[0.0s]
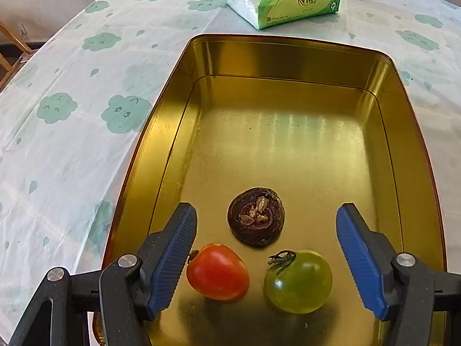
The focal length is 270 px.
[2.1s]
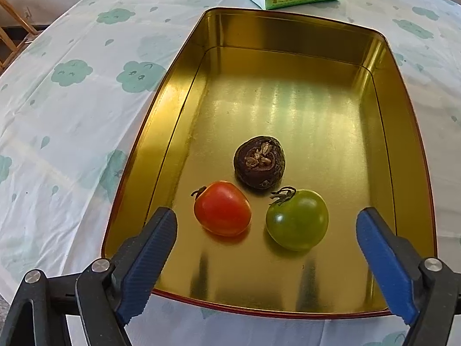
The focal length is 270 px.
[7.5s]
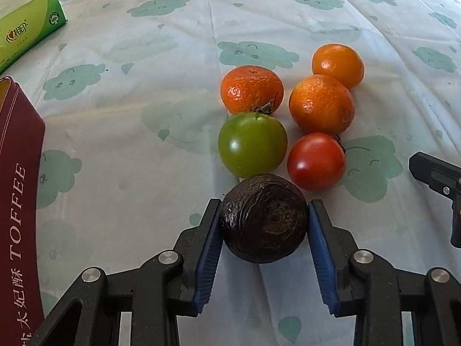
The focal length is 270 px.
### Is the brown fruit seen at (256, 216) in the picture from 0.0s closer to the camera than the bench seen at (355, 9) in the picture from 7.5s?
yes

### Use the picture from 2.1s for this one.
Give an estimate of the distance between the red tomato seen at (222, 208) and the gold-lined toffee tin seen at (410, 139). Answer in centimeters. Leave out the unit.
13.5

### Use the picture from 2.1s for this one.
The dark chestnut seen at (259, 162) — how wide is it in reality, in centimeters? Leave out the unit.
3.4

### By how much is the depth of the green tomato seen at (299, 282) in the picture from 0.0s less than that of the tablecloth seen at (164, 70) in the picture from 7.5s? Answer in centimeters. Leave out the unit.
7.3

